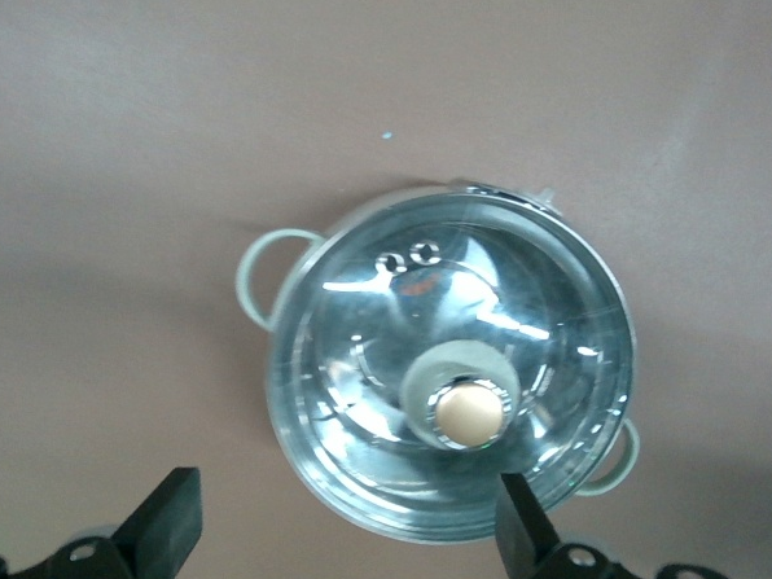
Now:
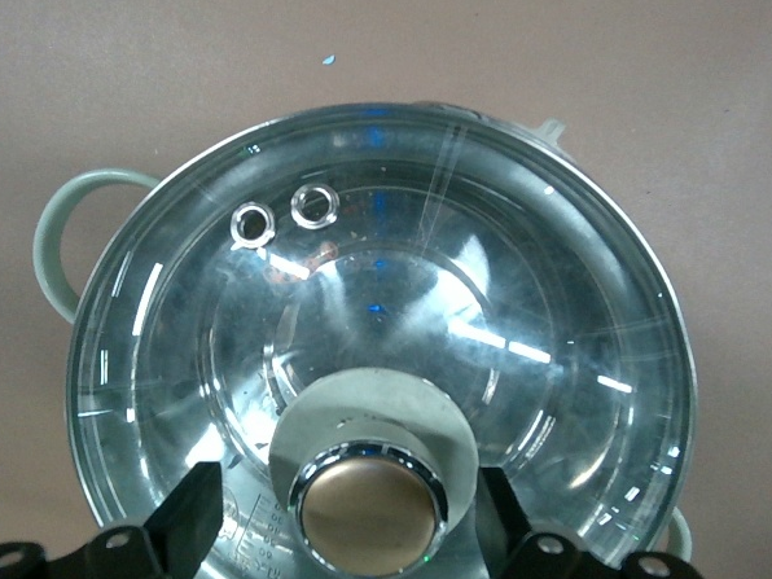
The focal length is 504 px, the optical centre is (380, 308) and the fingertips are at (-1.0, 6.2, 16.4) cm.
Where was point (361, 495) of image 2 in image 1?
[468, 402]
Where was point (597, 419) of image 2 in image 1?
[580, 371]
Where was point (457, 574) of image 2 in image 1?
[509, 456]
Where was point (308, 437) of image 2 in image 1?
[428, 380]
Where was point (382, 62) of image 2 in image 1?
[424, 136]
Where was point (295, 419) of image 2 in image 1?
[421, 370]
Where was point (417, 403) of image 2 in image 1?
[485, 358]
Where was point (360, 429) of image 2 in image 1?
[460, 371]
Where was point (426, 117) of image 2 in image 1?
[469, 197]
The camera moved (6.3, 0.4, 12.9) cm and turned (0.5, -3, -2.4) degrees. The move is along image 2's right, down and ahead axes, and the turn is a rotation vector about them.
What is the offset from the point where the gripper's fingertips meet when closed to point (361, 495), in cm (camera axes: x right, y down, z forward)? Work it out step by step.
Same point in image 1: (468, 402)
Lens distortion: small
Corrected for the turn = (468, 402) rotated by (-0.5, 3, 2.4) degrees = (491, 412)
Parallax in x = 491 - 361 = 130 px
Pixels from centre = 491 - 380 = 111 px
Depth = (focal length × move right - pixels from centre × move ahead) / parallax = (504 × 6.3 - 111 × 12.9) / 130 = (3175.2 - 1431.9) / 130 = 1743.3 / 130 = 13.4 cm
Right of the camera = (x - centre x) × depth / focal length = (361 - 380) × 13.4 / 504 = -0.5 cm
Down from the camera = (y - centre y) × depth / focal length = (495 - 308) × 13.4 / 504 = 5.0 cm
Offset = (right, down, depth) - fingertips = (-0.5, 5.0, 13.4) - (-1.0, 6.2, 16.4) = (0.5, -1.2, -3.0) cm
Between the fingers? maybe
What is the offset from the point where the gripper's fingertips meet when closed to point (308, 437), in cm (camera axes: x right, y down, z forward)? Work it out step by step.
Same point in image 1: (428, 380)
Lens distortion: small
Corrected for the turn = (428, 380) rotated by (-0.5, 3, 2.4) degrees = (452, 387)
Parallax in x = 452 - 308 = 144 px
Pixels from centre = 452 - 380 = 72 px
Depth = (focal length × move right - pixels from centre × move ahead) / parallax = (504 × 6.3 - 72 × 12.9) / 144 = (3175.2 - 928.8) / 144 = 2246.4 / 144 = 15.6 cm
Right of the camera = (x - centre x) × depth / focal length = (308 - 380) × 15.6 / 504 = -2.2 cm
Down from the camera = (y - centre y) × depth / focal length = (437 - 308) × 15.6 / 504 = 4.0 cm
Offset = (right, down, depth) - fingertips = (-2.2, 4.0, 15.6) - (-1.0, 6.2, 16.4) = (-1.2, -2.2, -0.8) cm
Between the fingers? no
